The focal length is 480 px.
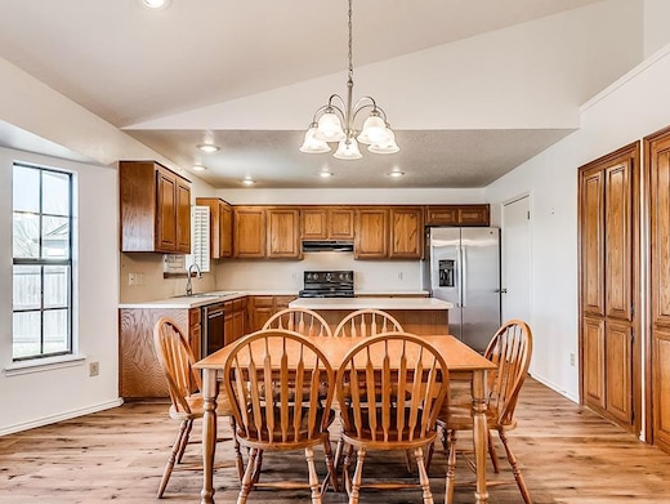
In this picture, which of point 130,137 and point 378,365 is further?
point 130,137

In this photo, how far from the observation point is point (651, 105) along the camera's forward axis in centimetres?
306

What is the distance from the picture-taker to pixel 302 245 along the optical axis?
6.65 meters

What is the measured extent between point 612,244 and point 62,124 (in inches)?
157

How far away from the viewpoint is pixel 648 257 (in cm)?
308

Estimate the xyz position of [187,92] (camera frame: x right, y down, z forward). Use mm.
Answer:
(-1086, -1179, 3617)

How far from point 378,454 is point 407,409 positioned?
1.12 ft

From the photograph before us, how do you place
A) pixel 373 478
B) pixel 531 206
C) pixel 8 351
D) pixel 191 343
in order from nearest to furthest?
pixel 373 478 < pixel 8 351 < pixel 191 343 < pixel 531 206

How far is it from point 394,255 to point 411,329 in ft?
8.36

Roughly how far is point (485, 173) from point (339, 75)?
2.63m

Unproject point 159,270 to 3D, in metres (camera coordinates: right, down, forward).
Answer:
(-1.75, 0.18, 4.87)

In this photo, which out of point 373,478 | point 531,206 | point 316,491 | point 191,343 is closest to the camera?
point 316,491

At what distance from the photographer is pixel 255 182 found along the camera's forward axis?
639cm

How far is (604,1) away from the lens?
149 inches

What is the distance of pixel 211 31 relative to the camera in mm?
2948

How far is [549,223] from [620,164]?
1210mm

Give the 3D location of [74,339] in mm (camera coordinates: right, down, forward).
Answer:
(-2045, 689, 3845)

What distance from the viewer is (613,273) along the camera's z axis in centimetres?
346

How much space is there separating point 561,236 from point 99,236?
13.0ft

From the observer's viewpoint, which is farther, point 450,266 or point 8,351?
point 450,266

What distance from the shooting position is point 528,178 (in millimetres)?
5092

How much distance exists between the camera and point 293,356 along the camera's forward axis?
7.81 feet

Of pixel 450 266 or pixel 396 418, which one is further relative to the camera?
pixel 450 266
